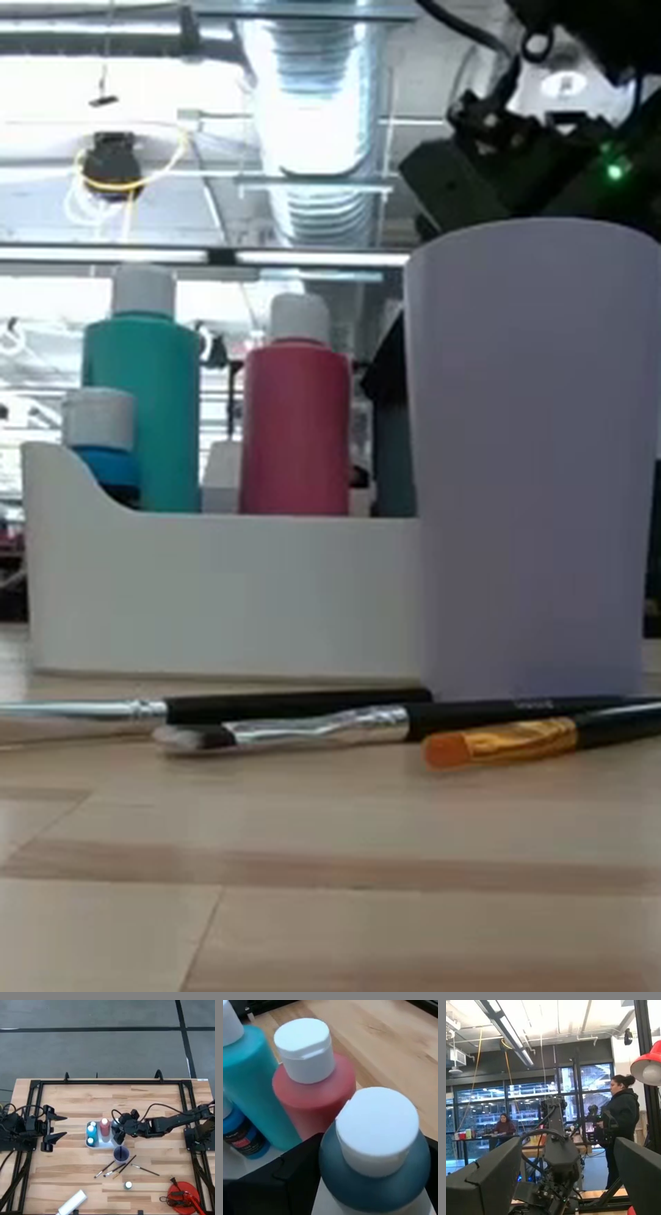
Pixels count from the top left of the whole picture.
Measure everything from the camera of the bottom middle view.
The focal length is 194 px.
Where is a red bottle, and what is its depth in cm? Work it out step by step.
Pixel: (312, 1084)
Endpoints: (275, 1094), (341, 1055)
Size in the image = sqrt((341 - 275)^2 + (1094 - 1055)^2) = 77 px
True size: about 4.4 cm
Depth = focal length * true size / size in the image = 194 * 4.4 / 77 = 11.1 cm
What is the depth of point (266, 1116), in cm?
17.1
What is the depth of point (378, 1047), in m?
0.34
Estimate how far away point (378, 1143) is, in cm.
6.2
